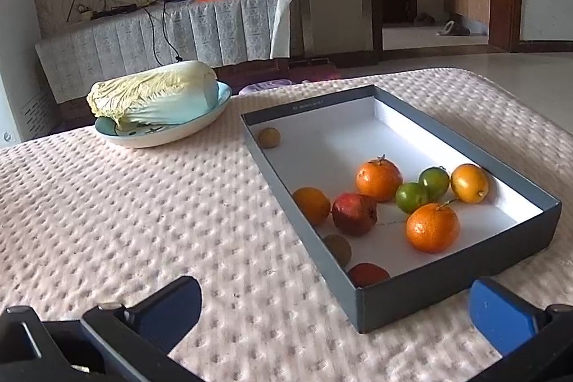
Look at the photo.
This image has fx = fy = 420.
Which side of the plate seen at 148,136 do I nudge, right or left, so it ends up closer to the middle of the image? left
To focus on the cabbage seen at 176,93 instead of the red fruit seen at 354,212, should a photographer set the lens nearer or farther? farther
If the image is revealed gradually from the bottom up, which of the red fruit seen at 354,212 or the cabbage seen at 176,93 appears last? the cabbage
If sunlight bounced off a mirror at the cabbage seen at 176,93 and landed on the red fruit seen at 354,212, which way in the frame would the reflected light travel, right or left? right
